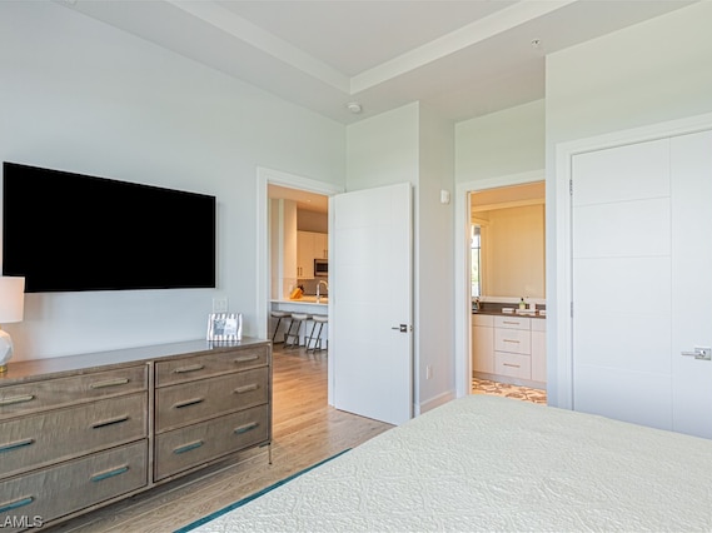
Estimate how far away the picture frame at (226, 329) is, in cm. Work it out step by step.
Edge pixels: (207, 327), (242, 327)
Real size ≈ 25.3 cm
Size in the image = 242 - 207 = 35 px
Focal length ≈ 400 px
Depth = focal length · real size / size in the image = 400 · 25.3 / 35 = 289.1 cm
